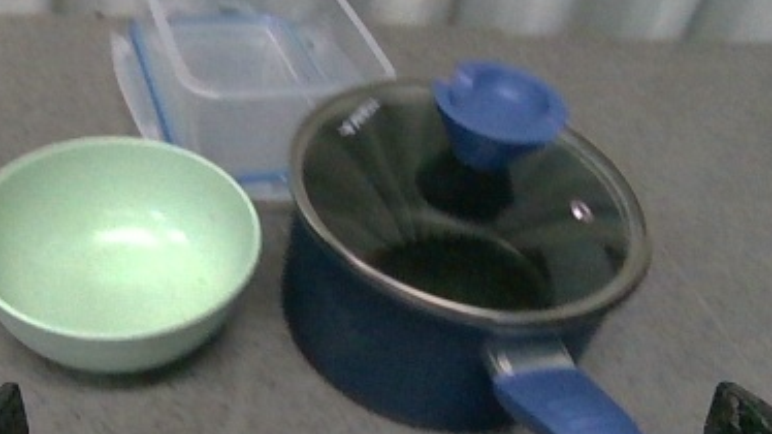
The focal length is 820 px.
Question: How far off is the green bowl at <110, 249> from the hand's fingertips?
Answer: That's about 0.345 metres.

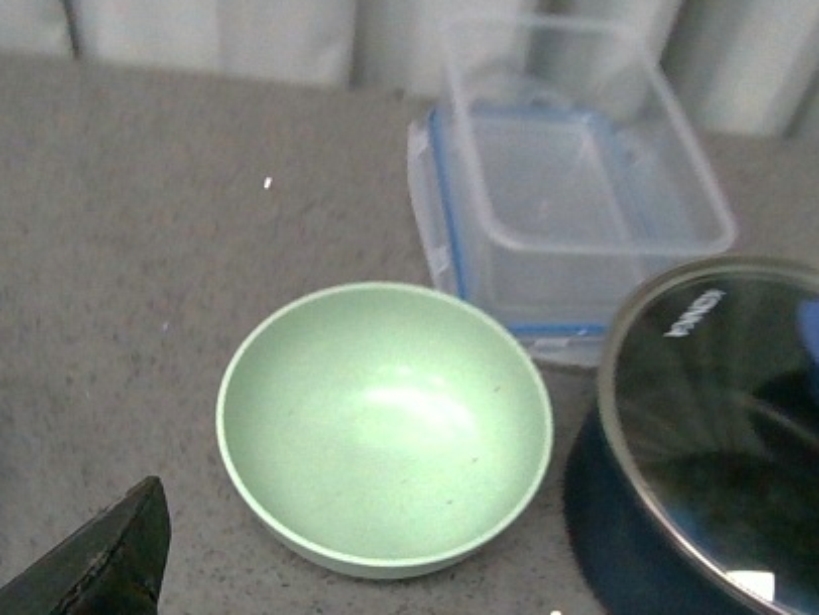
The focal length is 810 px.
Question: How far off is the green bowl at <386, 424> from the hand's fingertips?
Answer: That's about 0.273 metres.

